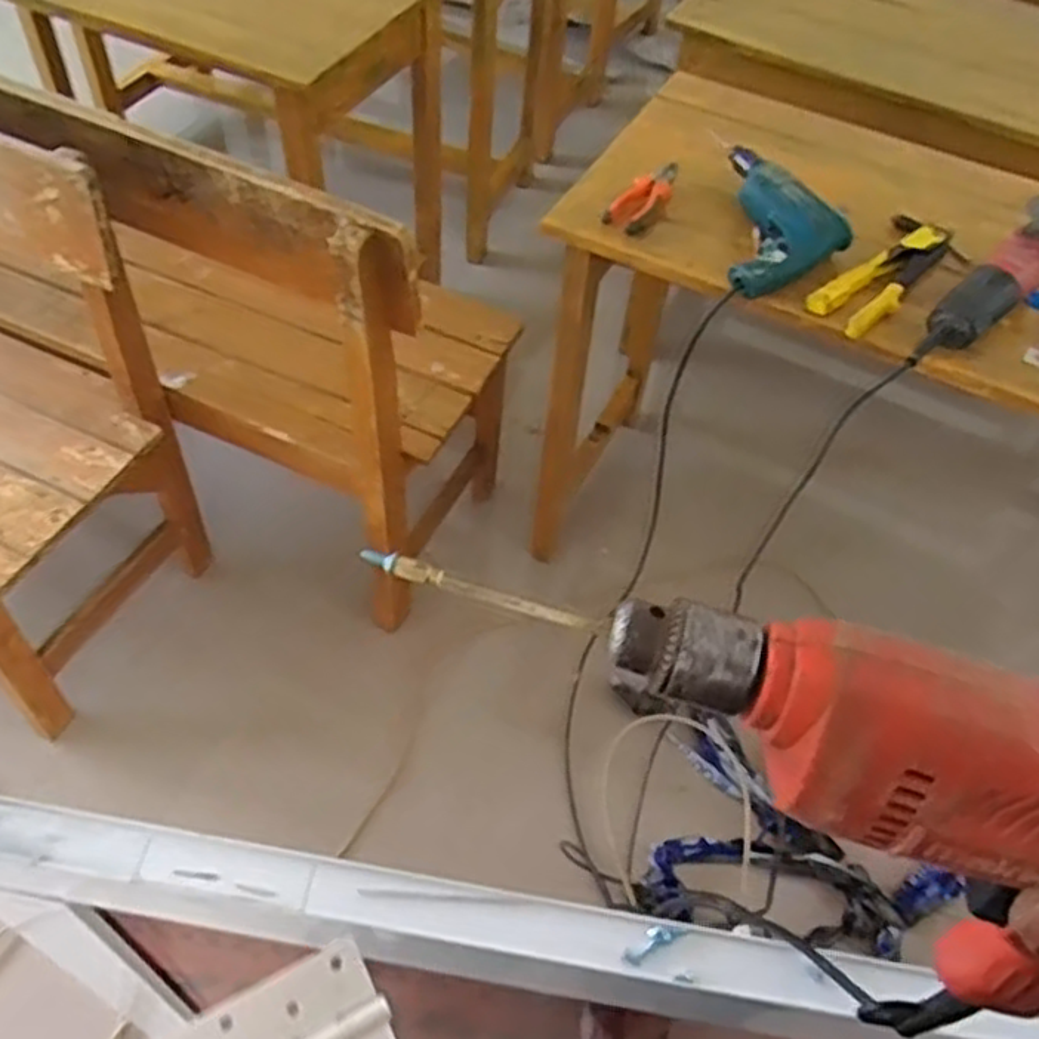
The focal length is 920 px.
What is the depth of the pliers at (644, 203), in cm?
118.3
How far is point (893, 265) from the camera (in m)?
1.103
